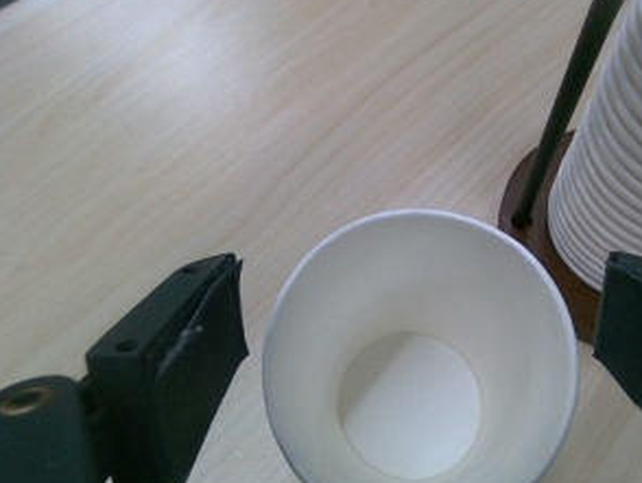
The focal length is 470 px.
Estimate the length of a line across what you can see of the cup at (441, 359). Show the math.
Actual span ≈ 6.0 cm
Edges: (263, 359), (575, 359)
Span in pixels = 575 - 263 = 312 px
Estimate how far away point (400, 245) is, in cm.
13.3
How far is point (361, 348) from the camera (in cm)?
18.0
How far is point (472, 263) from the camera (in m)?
0.132
